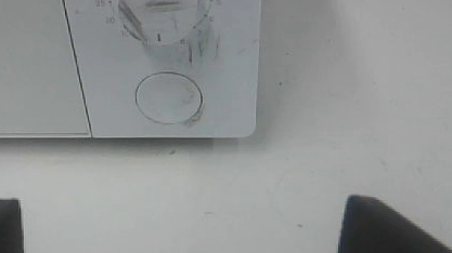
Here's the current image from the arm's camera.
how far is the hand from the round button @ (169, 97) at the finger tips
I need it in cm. approx 17.1cm
